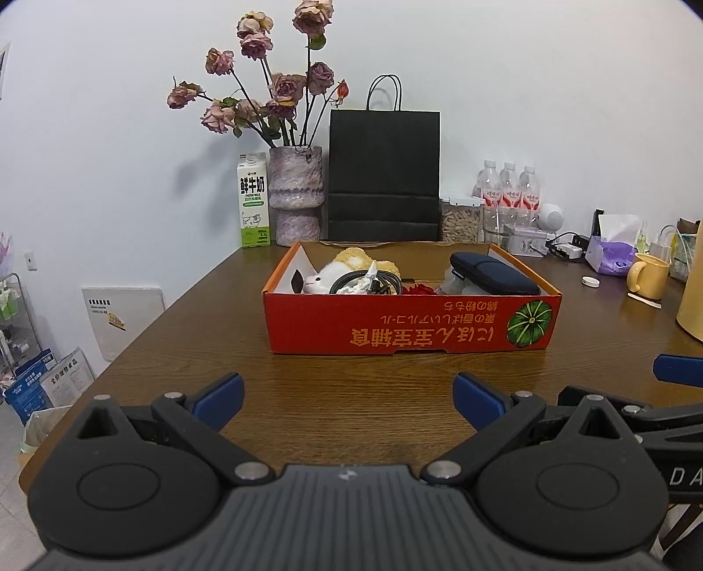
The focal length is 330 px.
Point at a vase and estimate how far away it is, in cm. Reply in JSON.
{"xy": [296, 189], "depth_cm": 71.2}
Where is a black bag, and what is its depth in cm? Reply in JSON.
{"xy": [384, 155], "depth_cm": 68.8}
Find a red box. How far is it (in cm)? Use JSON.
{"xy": [306, 324], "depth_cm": 32.7}
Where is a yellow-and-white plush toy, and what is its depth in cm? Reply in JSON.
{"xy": [352, 258], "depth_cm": 45.6}
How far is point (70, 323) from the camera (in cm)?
105.0
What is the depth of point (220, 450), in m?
0.07
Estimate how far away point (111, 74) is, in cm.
68.1
